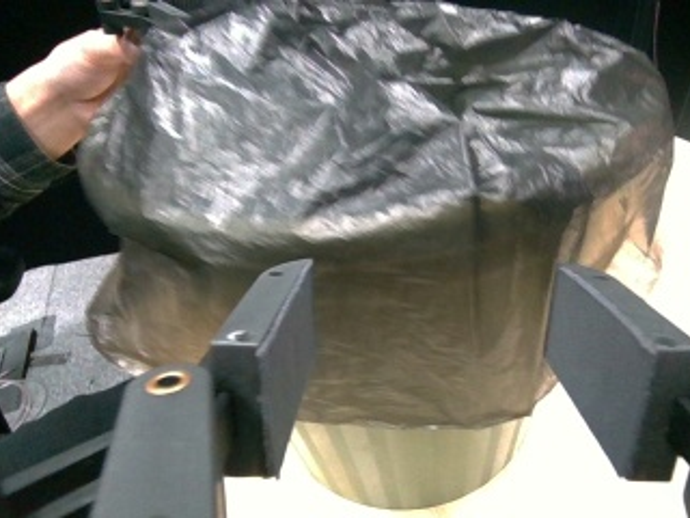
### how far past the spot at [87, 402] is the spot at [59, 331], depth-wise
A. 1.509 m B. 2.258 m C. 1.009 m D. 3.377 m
C.

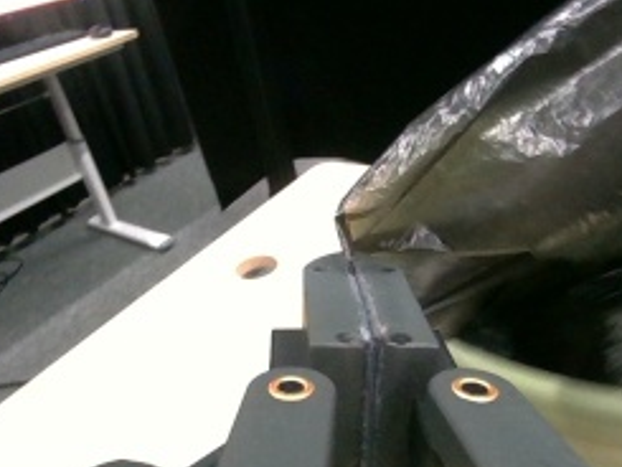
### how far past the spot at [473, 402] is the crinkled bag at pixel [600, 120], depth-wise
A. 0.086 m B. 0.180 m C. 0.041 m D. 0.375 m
C.

